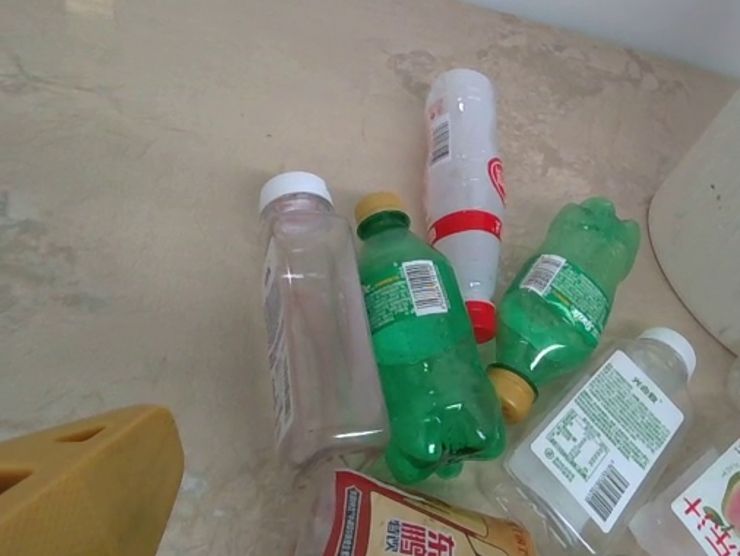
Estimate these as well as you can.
**Which direction and how far sideways to align the fingertips with the green bottle at 440,400?**
It's 0.8 cm to the left.

**Is the yellow cap at 515,395 further left than the gripper is?**
no

**What distance along the pointing axis separates the jaws from the yellow cap at 515,395?**
About 16.2 cm along the axis.

**how far till the fingertips are even with the white red-capped bottle at 464,199**
That'd be 26.4 cm.

